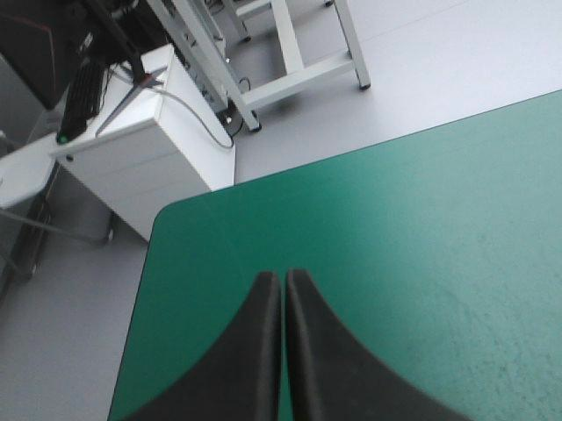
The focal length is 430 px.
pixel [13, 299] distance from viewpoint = 1750 millimetres
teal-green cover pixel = [421, 262]
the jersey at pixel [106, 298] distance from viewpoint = not found
